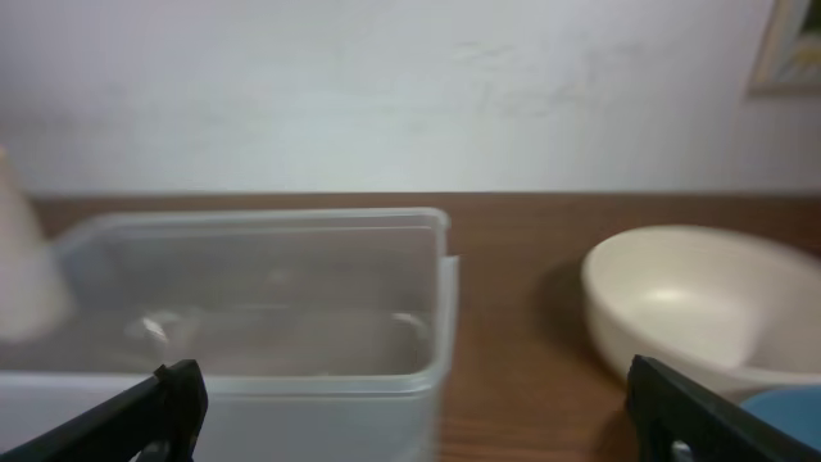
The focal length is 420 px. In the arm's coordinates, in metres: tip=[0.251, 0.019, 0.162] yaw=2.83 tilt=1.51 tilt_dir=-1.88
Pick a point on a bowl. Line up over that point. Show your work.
Bowl: pixel (706, 293)
Where the gripper would land: below the picture
Error right in the picture ≈ 0.244 m
Error up in the picture ≈ 0.225 m
Picture right, in the arm's axes = (cos(yaw), sin(yaw)) = (cos(2.83), sin(2.83)) = (-0.952, 0.307)
Picture up, in the arm's axes = (-sin(yaw), cos(yaw)) = (-0.307, -0.952)
Move = error right × picture right + error up × picture up = 0.244 × (-0.952, 0.307) + 0.225 × (-0.307, -0.952) = (-0.301, -0.139) m
New position = tip + move = (0.251, 0.019) + (-0.301, -0.139) = (-0.050, -0.120) m
Distance to move = √((-0.301)² + (-0.139)²) = 0.332 m
Lined up before the move (within 0.02 m)? 0.332 ≥ 0.02, so no
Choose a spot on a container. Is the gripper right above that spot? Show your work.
Container: pixel (300, 299)
Where the gripper would land: below the picture
Error right in the picture ≈ -0.117 m
Error up in the picture ≈ 0.249 m
Picture right, in the arm's axes = (cos(yaw), sin(yaw)) = (cos(2.83), sin(2.83)) = (-0.952, 0.307)
Picture up, in the arm's axes = (-sin(yaw), cos(yaw)) = (-0.307, -0.952)
Move = error right × picture right + error up × picture up = -0.117 × (-0.952, 0.307) + 0.249 × (-0.307, -0.952) = (0.035, -0.273) m
New position = tip + move = (0.251, 0.019) + (0.035, -0.273) = (0.286, -0.254) m
Distance to move = √(0.035² + (-0.273)²) = 0.275 m
Lined up (within 0.02 m)? 0.275 ≥ 0.02, so no
